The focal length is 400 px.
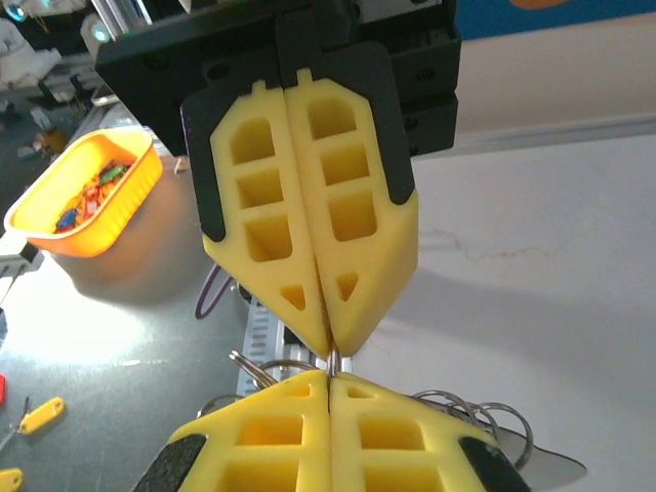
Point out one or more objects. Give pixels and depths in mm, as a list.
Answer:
- orange bowl [87, 196]: 690 mm

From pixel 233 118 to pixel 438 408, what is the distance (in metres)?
0.380

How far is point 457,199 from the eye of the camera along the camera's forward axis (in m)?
0.571

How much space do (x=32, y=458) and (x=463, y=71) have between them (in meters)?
0.759

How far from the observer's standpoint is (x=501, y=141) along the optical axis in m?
0.643

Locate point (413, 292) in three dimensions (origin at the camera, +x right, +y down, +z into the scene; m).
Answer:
(0.106, 0.056, 0.487)

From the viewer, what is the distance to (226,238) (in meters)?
0.092

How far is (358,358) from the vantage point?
1.459 feet

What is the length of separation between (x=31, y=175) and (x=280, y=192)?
2747 mm

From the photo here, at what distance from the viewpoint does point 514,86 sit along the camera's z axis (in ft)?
2.128

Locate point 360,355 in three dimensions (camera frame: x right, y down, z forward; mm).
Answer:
(38, 121, 447)

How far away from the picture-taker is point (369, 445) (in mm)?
72

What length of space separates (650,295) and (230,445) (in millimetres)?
529

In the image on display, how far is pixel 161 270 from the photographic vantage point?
1.868 feet

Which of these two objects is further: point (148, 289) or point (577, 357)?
point (148, 289)

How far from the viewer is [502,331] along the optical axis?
0.439 meters

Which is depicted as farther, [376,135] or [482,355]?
[482,355]

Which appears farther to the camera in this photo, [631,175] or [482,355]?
[631,175]
